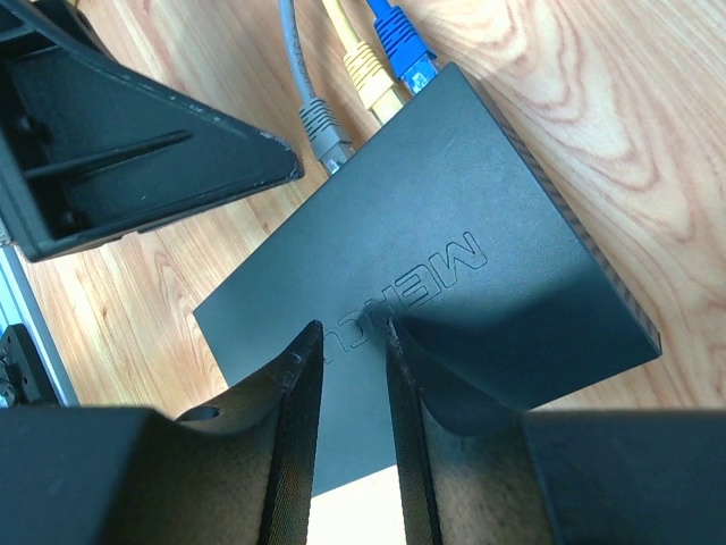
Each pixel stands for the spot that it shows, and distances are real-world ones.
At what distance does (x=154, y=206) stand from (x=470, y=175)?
0.102 meters

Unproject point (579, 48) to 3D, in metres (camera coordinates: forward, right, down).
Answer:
(0.131, 0.067, -0.067)

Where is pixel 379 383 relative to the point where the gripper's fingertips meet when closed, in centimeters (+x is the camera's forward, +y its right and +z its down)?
(0.7, 0.9, 2.0)

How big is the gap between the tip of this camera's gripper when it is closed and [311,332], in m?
0.024

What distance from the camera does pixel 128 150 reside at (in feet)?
0.454

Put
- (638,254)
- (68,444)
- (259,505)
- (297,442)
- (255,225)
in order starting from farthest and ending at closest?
1. (255,225)
2. (638,254)
3. (297,442)
4. (259,505)
5. (68,444)

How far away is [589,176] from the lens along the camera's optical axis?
0.134 metres

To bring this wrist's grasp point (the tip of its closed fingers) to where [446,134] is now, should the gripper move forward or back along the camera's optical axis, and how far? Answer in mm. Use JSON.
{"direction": "back", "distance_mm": 18}

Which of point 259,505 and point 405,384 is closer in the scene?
point 259,505

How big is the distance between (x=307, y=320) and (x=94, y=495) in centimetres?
14.0

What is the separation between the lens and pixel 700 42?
4.58 inches

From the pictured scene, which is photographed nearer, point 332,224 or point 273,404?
point 273,404

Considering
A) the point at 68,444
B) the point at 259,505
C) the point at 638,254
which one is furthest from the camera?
the point at 638,254

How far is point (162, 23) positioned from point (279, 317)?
0.582ft

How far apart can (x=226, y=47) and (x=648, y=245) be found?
0.198 meters

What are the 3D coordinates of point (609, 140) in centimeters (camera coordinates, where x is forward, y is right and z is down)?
(13.0, 7.5, -3.9)

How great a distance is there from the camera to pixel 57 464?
0.103ft

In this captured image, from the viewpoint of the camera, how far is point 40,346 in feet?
1.182

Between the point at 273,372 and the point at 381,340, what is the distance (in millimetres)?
62

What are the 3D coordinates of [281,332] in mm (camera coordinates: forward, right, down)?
(179, -31, 25)

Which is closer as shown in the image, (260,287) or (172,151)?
(172,151)

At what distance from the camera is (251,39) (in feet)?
0.659

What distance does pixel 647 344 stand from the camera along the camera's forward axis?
0.360 feet

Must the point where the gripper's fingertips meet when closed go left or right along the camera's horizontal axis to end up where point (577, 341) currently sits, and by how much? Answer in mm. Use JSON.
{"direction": "right", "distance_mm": 61}

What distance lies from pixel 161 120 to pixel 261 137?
1.25 inches

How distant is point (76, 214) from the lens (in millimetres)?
142

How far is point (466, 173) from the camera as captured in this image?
12.9cm
